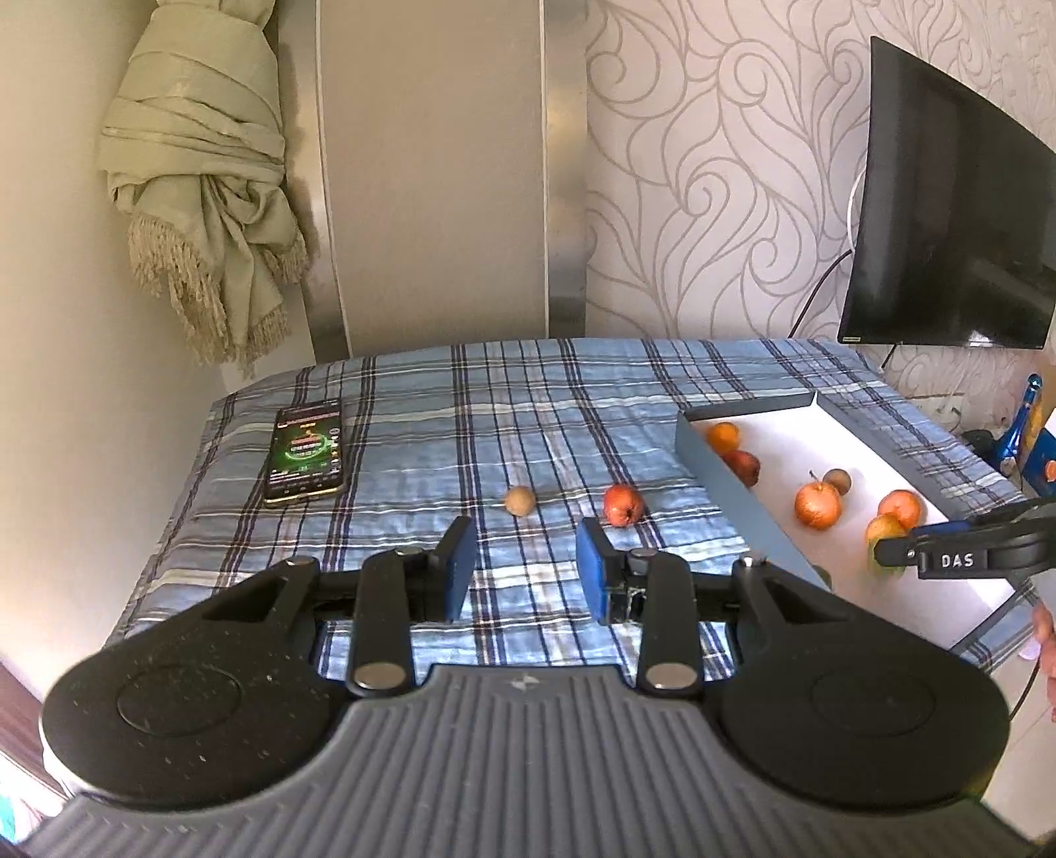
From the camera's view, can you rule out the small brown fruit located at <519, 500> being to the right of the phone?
No.
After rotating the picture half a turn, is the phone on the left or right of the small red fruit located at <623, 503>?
Right.
